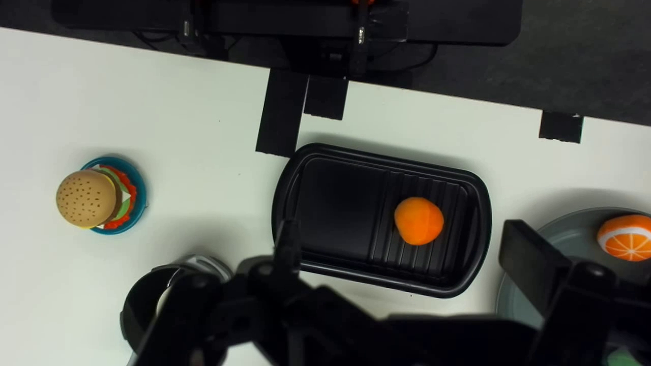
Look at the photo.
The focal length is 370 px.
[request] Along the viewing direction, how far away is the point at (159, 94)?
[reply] 19.4 inches
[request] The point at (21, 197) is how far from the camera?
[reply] 19.9 inches
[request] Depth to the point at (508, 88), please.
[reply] 49.4 inches
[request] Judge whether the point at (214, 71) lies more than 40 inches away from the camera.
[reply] no
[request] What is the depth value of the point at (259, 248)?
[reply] 19.2 inches
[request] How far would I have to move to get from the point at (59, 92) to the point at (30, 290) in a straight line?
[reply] 10.6 inches
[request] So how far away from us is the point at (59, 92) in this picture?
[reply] 19.6 inches
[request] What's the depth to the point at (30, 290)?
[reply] 19.9 inches
